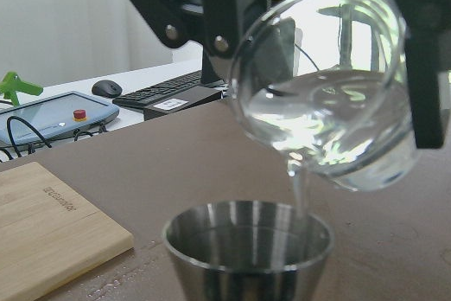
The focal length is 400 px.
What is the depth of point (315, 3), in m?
0.124
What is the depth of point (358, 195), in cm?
53.8
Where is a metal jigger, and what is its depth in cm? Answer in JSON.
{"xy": [248, 246], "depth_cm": 13.2}
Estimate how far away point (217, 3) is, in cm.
12.0
